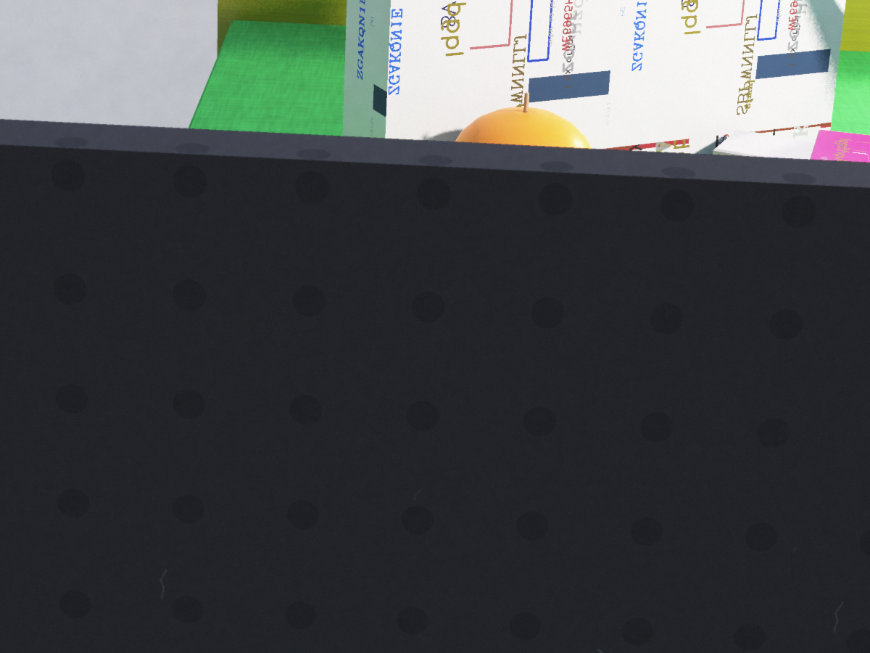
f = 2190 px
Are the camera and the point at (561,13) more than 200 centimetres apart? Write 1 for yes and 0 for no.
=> 0
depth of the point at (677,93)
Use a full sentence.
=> The point at (677,93) has a depth from the camera of 124 centimetres.
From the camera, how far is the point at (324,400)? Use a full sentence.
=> Looking through the camera, the point at (324,400) is about 53 centimetres away.
